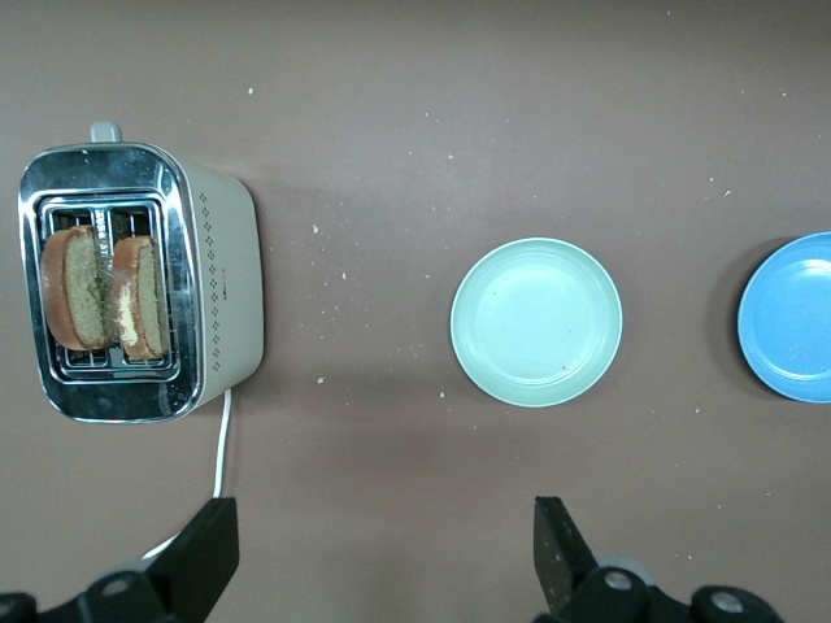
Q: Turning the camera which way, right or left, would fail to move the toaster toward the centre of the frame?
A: right
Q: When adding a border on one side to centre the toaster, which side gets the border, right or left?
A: left
